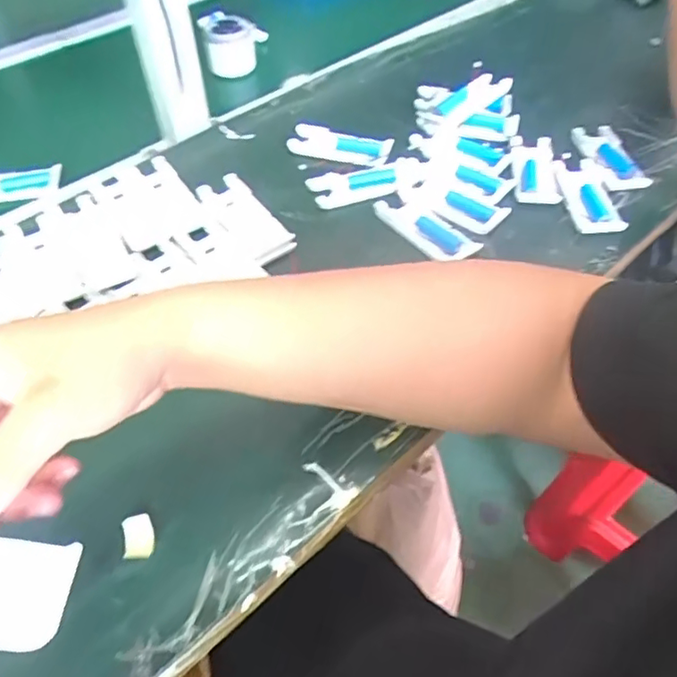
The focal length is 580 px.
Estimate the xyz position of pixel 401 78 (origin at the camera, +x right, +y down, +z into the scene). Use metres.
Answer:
(0.079, -0.328, 0.731)

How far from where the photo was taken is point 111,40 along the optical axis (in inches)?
31.64

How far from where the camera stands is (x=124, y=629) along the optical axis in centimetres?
33.1

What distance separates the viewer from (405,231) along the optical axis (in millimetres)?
541

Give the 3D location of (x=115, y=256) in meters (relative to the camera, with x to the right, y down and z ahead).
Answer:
(-0.196, -0.072, 0.510)

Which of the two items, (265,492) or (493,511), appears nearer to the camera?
(265,492)

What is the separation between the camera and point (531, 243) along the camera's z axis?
523mm

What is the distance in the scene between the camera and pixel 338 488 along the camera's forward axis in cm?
38.2

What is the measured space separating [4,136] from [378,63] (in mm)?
701

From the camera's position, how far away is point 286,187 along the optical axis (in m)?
0.584

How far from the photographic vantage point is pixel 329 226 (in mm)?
534

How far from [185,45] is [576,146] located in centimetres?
40.9

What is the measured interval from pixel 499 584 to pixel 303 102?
86.5 centimetres

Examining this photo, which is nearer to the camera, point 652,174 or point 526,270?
point 526,270

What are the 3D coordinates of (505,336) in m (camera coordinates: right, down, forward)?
(0.099, -0.001, 0.344)

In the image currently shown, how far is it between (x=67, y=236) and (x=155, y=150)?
163 mm

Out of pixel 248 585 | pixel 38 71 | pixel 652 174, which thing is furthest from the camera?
pixel 38 71

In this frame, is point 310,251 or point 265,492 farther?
point 310,251

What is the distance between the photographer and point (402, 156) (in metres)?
0.603

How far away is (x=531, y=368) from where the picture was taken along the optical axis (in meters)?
0.346

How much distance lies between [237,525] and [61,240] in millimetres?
314

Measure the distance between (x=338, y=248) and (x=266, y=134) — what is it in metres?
0.213

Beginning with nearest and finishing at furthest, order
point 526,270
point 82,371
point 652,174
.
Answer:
point 82,371, point 526,270, point 652,174
